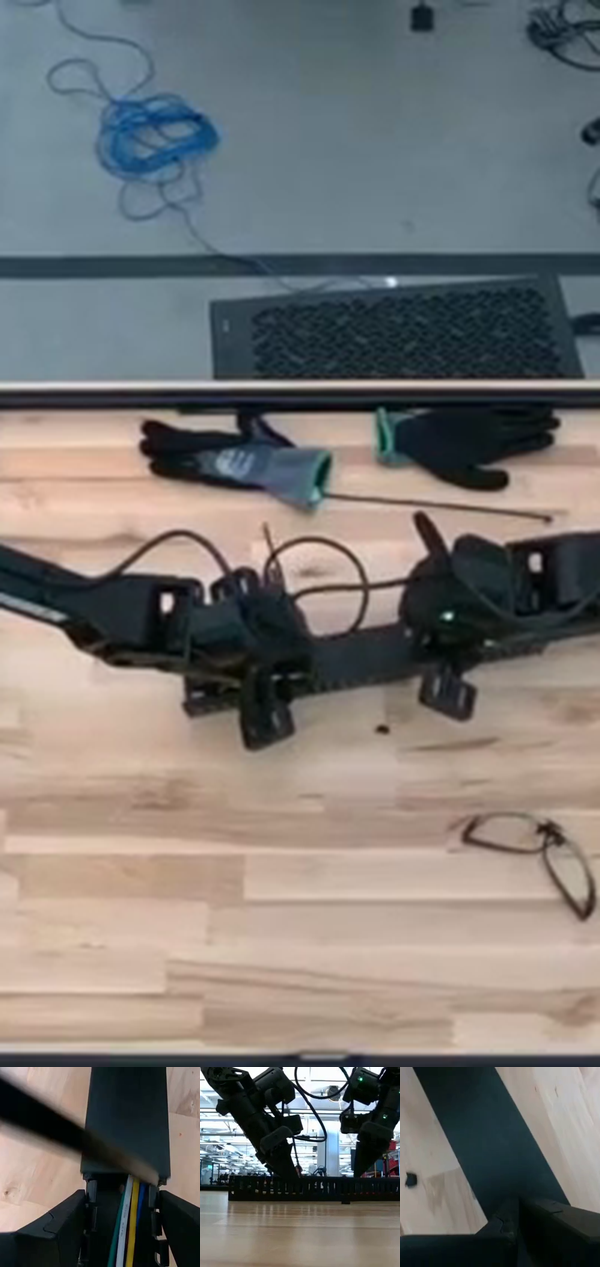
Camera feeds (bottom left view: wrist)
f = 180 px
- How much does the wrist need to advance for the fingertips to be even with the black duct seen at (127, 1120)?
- The black duct seen at (127, 1120): 0.013 metres.
